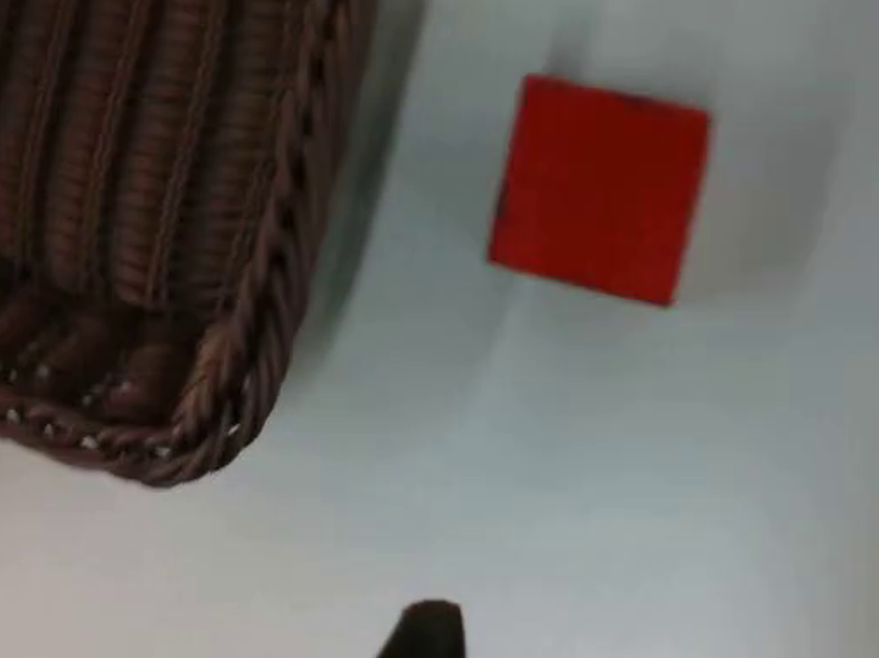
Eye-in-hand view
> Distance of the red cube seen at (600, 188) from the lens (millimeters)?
~260 millimeters
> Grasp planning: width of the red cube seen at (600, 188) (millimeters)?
~48 millimeters
